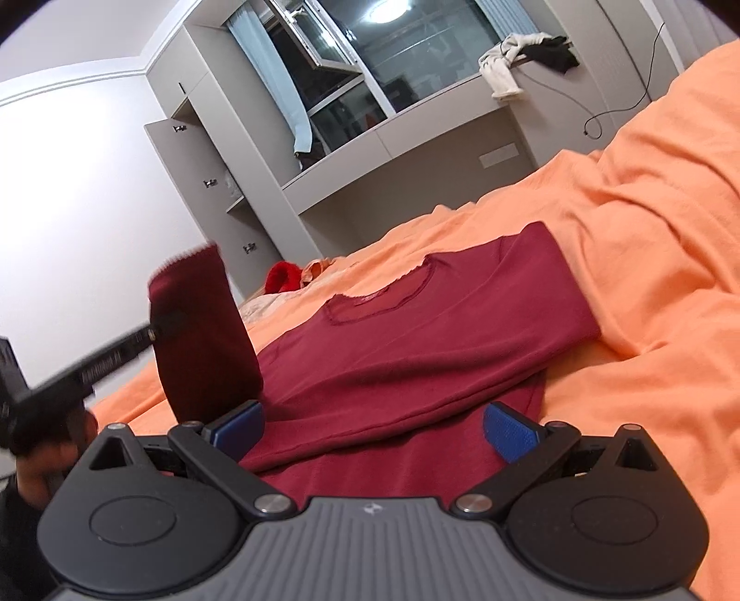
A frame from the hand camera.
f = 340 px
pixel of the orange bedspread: (648, 278)
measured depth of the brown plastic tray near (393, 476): not found
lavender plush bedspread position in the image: not visible
